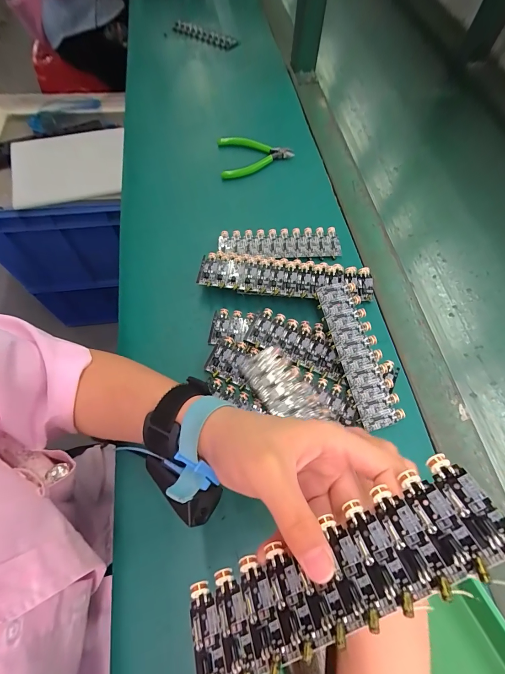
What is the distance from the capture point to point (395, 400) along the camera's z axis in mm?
320

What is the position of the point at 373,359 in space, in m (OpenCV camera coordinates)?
(0.125, 0.023, 0.329)

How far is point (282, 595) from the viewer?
15.3cm

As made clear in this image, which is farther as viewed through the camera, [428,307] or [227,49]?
[227,49]

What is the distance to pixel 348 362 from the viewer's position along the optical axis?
32.7 centimetres

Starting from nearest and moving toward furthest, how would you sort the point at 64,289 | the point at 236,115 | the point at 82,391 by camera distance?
the point at 82,391, the point at 236,115, the point at 64,289

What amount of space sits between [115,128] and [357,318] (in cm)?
87.6

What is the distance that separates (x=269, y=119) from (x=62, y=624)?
1143mm

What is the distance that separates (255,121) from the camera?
0.92 metres

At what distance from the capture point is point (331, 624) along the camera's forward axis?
5.43 inches

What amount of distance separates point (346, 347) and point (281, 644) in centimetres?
24.3

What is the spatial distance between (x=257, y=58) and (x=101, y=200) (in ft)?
1.53

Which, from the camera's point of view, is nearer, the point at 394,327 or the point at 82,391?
the point at 82,391

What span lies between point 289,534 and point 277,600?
32mm

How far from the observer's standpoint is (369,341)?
334 millimetres

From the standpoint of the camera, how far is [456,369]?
13.71 inches

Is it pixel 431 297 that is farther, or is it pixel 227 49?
pixel 227 49

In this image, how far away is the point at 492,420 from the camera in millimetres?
329

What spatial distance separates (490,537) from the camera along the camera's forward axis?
129mm

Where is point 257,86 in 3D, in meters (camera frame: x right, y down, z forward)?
(0.013, -0.625, 0.796)

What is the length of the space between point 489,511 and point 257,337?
0.24 meters

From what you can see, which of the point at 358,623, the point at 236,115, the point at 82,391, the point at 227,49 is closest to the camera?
the point at 358,623

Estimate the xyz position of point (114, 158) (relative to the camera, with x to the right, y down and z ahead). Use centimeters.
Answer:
(-38.0, -48.9, 87.5)
